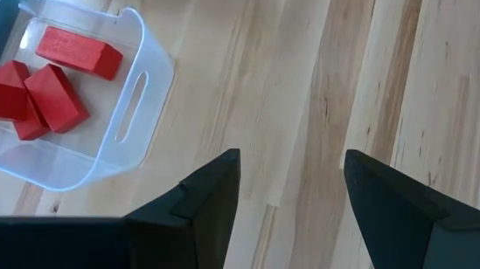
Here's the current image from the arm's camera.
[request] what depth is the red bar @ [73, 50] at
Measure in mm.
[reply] 257 millimetres
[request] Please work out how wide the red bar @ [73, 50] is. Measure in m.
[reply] 0.031 metres
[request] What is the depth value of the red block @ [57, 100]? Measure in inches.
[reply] 10.3 inches
